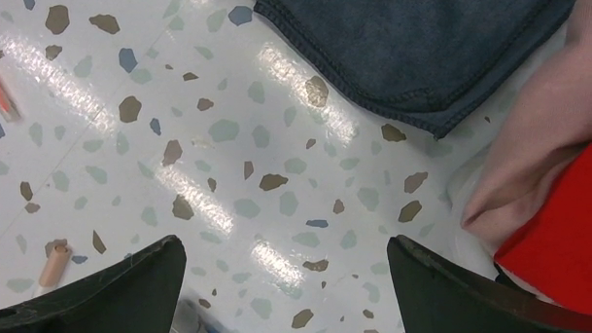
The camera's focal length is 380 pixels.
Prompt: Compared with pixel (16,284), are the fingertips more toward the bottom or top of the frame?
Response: The fingertips are closer to the top edge than pixel (16,284).

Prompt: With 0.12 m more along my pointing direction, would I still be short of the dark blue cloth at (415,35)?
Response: yes

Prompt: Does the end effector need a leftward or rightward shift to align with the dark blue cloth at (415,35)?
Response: Right, that's it.

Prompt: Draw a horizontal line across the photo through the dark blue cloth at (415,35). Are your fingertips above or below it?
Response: The fingertips appear below the dark blue cloth at (415,35) in the photo.

